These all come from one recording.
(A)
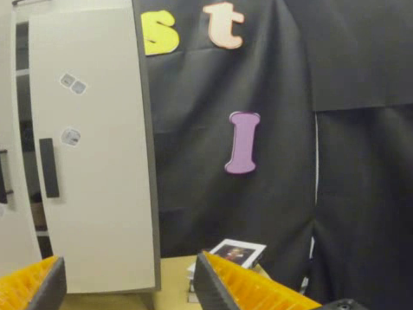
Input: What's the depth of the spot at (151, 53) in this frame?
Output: 1145 mm
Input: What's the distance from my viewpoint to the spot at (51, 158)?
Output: 501 mm
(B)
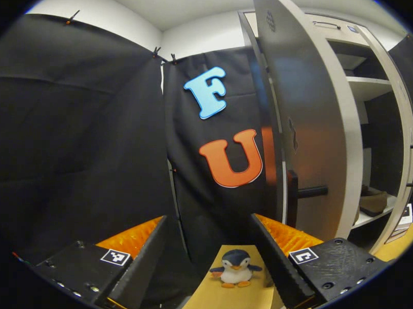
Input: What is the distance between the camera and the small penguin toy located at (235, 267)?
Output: 420 mm
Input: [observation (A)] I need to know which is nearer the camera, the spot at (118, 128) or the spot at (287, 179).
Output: The spot at (118, 128)
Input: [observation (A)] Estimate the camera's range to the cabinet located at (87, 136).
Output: 542 mm
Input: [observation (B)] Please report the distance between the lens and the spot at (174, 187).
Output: 897 mm
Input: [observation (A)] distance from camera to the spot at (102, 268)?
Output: 595 mm
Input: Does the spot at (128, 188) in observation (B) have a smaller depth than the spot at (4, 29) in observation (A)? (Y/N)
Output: N
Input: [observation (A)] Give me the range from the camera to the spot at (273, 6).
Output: 1223 mm
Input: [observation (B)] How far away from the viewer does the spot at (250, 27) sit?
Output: 280 mm
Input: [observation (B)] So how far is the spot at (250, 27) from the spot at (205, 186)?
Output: 807 mm
